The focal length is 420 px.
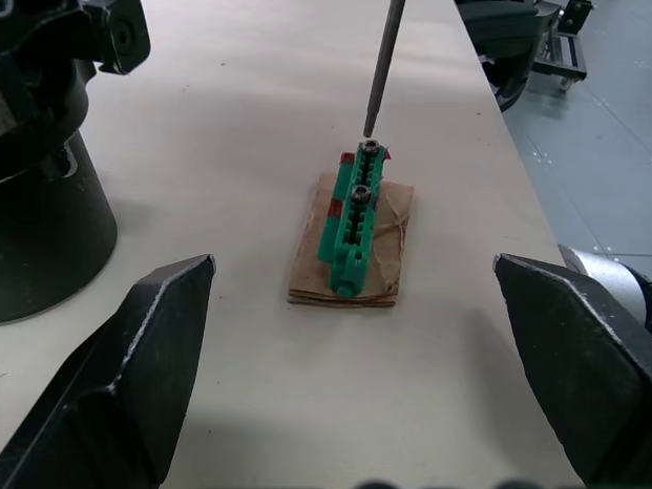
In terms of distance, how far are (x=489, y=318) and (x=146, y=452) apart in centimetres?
8.5

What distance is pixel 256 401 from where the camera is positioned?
91mm

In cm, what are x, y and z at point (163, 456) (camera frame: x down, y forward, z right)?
(3.6, 7.2, -2.8)

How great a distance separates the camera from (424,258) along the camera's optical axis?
12.3cm

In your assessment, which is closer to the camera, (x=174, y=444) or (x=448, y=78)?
(x=174, y=444)

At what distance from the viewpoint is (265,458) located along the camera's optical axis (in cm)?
8.3

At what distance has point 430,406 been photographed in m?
0.09

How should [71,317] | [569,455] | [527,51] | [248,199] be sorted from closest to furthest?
[569,455], [71,317], [248,199], [527,51]

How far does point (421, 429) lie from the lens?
89 millimetres

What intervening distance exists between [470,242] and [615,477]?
74mm

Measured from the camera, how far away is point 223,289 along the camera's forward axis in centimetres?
11.1

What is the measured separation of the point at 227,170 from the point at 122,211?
3.7 cm

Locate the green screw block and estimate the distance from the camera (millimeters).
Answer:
[355, 216], 115 millimeters

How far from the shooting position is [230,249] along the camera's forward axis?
121 mm

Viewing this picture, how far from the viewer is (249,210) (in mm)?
133

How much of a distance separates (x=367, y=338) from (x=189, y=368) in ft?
0.14

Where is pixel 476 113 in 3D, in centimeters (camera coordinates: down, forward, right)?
(-5.9, 18.7, 6.7)

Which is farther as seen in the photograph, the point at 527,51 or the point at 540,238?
the point at 527,51
